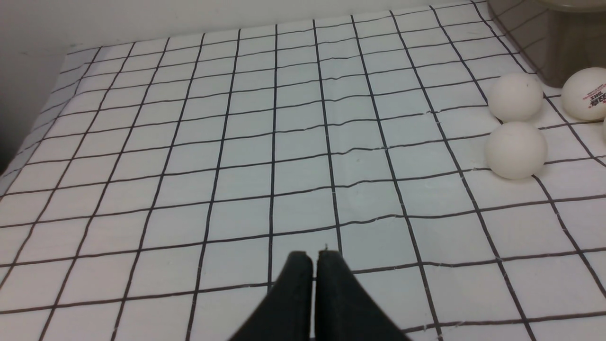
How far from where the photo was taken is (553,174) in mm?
285

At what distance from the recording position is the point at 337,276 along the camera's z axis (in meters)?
0.098

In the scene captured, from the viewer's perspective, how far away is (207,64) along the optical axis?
1.524ft

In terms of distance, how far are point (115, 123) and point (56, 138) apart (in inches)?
2.13

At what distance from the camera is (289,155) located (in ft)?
1.109

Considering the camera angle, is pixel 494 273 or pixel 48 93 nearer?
pixel 494 273

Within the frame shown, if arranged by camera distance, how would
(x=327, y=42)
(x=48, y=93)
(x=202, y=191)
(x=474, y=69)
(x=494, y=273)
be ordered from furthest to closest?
1. (x=48, y=93)
2. (x=327, y=42)
3. (x=474, y=69)
4. (x=202, y=191)
5. (x=494, y=273)

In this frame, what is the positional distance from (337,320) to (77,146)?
371 millimetres

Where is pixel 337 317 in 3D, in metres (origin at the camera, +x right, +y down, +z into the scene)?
(0.006, 0.027, 0.081)

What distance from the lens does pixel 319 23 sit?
0.504 metres

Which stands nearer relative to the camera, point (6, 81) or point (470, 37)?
point (470, 37)

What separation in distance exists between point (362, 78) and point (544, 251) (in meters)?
0.224

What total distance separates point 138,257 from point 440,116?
0.250 m

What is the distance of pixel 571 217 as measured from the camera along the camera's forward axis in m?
0.259

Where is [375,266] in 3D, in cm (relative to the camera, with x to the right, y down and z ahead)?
(4.2, 5.3, 25.2)

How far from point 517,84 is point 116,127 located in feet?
1.120

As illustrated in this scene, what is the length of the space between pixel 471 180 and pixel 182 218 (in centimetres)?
20.1

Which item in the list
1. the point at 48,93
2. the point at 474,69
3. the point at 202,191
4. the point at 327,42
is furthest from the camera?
the point at 48,93

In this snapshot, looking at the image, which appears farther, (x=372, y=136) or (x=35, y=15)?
(x=35, y=15)

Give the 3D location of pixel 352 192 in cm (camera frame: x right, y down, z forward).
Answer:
(3.4, 1.2, 29.9)

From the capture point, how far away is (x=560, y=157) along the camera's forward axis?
29.5 cm

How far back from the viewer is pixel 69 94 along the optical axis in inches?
17.93

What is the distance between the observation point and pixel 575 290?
0.227 meters
